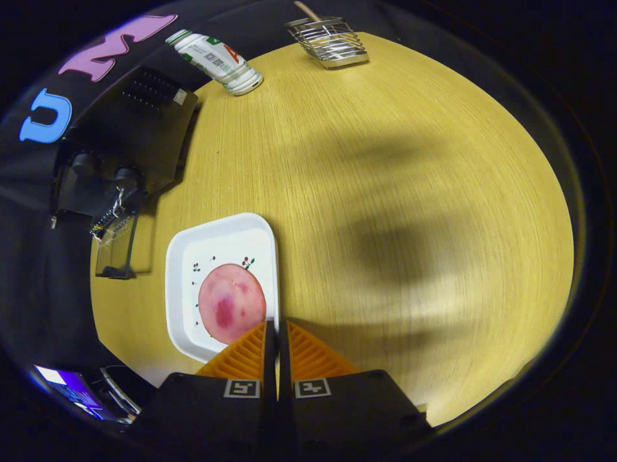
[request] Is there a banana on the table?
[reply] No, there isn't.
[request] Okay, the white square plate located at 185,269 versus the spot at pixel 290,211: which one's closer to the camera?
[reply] spot at pixel 290,211
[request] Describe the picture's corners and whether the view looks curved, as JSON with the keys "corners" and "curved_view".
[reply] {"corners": "dark", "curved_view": true}
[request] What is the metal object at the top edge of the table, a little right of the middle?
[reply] It is a silver wire basket with a handle.
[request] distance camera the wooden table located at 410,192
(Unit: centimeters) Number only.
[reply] 14.2
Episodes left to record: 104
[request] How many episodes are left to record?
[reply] 104 episodes
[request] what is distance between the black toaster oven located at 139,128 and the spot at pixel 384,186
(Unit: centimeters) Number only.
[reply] 30.4
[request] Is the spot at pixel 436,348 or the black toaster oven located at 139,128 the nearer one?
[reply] spot at pixel 436,348
